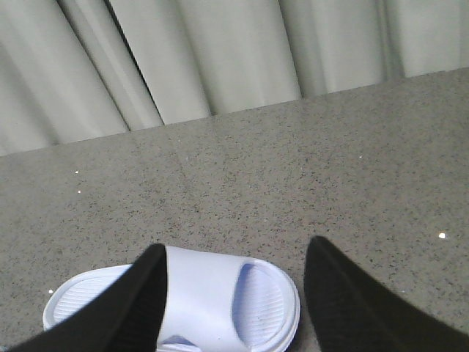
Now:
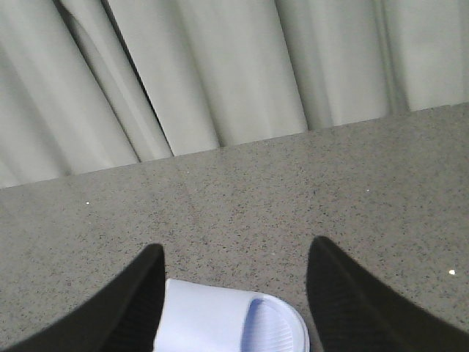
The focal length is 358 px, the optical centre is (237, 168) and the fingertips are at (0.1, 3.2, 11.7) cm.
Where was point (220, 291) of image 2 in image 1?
[211, 257]
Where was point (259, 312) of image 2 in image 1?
[250, 276]
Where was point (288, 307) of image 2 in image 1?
[279, 271]
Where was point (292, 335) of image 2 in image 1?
[283, 298]
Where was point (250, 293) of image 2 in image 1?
[242, 258]
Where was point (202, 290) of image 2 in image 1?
[194, 255]
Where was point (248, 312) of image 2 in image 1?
[239, 276]
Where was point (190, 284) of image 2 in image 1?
[182, 250]
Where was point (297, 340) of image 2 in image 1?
[287, 303]
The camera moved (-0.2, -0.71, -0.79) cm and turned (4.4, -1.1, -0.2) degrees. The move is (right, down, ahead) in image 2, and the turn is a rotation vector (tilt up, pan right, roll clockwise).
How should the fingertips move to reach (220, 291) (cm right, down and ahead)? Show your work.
In image 1: (211, 257)
Lens distortion: small
Without the rotation = (211, 257) rotated by (-4.4, 1.1, 0.2) degrees = (217, 287)
Shift in y = 287 - 291 = -4 px, too small to triangulate
Depth by eye: about 32.1 cm
Right of the camera = (x - centre x) * depth / focal length = (220 - 237) * 32.1 / 358 = -1.5 cm
Down from the camera = (y - centre y) * depth / focal length = (291 - 168) * 32.1 / 358 = 11.0 cm
From the fingertips = (right, down, depth) - fingertips = (-1.5, 11.0, 32.1) - (0.1, 3.2, 11.7) = (-1.6, 7.8, 20.4) cm
Between the fingers? no
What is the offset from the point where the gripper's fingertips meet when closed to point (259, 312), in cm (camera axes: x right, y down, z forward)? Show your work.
In image 1: (250, 276)
Lens distortion: small
Without the rotation = (250, 276) rotated by (-4.4, 1.1, 0.2) degrees = (257, 307)
Shift in y = 307 - 312 = -5 px, too small to triangulate
Depth by eye: about 32.0 cm
Right of the camera: about 2.0 cm
Down from the camera: about 12.7 cm
From the fingertips = (right, down, depth) - fingertips = (2.0, 12.7, 32.0) - (0.1, 3.2, 11.7) = (1.9, 9.5, 20.3) cm
Between the fingers? no
